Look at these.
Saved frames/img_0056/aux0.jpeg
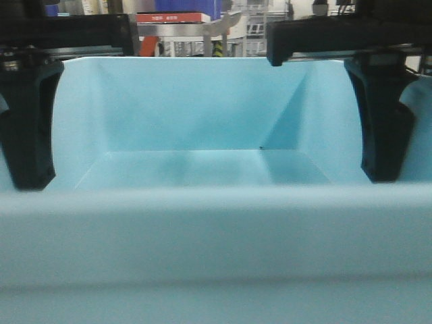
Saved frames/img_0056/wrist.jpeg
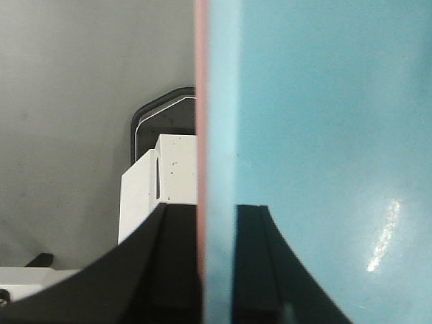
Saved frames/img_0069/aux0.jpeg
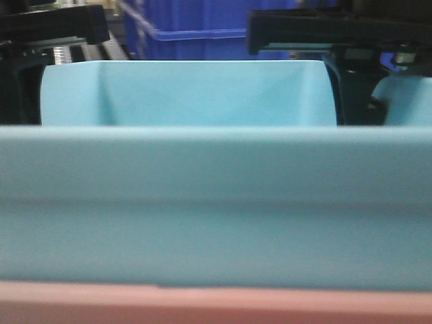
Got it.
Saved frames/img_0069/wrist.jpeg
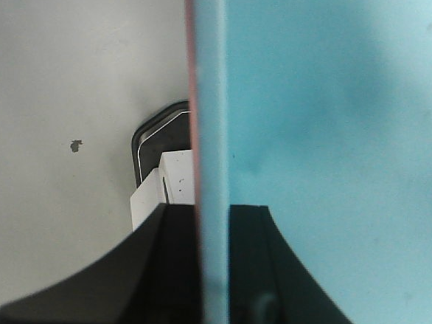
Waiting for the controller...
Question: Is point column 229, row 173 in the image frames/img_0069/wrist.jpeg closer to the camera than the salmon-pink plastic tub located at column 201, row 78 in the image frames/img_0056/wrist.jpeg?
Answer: No

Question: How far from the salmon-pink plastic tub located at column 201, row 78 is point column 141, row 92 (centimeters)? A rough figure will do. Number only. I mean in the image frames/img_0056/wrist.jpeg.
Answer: 96

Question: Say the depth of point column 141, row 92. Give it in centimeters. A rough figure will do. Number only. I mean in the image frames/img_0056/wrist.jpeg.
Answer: 100

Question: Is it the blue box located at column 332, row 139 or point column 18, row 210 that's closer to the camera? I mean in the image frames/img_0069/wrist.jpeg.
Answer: blue box located at column 332, row 139

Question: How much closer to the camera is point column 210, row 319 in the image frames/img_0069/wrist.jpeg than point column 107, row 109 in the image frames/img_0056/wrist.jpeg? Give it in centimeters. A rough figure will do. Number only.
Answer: 90

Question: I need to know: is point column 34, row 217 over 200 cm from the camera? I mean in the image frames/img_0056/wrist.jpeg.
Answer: No

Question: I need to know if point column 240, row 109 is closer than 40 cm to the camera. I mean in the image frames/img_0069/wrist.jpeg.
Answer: Yes

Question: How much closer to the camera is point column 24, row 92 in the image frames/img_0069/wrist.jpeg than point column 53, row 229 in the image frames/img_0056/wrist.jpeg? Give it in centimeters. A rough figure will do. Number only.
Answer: 16

